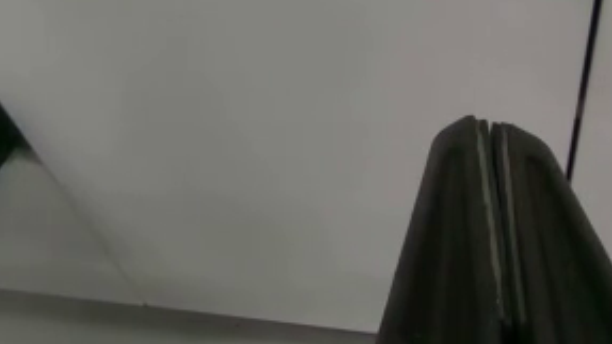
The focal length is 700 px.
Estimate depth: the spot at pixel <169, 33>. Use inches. About 15.1 in.
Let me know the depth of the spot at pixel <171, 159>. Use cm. About 48.4 cm.
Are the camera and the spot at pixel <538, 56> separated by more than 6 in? Yes.
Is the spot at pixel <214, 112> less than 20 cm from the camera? No.
